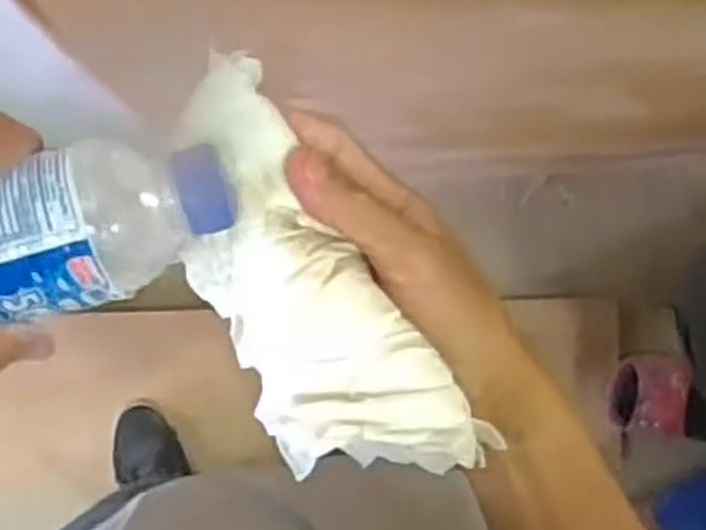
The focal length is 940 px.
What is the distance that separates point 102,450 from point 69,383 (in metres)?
0.099

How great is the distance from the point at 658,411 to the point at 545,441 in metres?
1.011

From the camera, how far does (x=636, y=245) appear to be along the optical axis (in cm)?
130.9

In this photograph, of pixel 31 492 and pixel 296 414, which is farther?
pixel 31 492

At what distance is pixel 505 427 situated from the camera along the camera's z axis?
0.371 meters

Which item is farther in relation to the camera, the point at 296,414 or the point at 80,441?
the point at 80,441

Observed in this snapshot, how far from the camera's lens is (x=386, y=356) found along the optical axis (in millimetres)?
343

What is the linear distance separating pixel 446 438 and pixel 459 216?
1.039m

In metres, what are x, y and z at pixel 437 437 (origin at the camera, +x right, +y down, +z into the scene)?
(0.030, 0.061, 0.331)

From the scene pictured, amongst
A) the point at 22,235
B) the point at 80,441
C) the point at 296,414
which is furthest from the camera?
the point at 80,441

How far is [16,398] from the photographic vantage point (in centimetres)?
123.9

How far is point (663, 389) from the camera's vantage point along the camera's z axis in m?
1.301

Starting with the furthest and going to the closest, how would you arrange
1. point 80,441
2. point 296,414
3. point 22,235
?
point 80,441 → point 296,414 → point 22,235

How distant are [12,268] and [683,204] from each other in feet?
3.619

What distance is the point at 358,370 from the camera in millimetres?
345

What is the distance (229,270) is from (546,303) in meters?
1.032

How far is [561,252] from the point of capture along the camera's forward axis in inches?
53.53

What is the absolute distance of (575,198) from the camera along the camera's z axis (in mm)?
1335

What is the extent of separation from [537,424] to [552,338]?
0.989 meters

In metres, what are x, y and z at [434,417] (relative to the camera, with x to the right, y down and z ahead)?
(0.029, 0.055, 0.338)

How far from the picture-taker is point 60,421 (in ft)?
4.072

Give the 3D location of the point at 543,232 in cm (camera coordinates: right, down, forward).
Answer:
(27.6, -4.7, 135.9)

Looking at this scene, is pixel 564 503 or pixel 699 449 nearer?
pixel 564 503
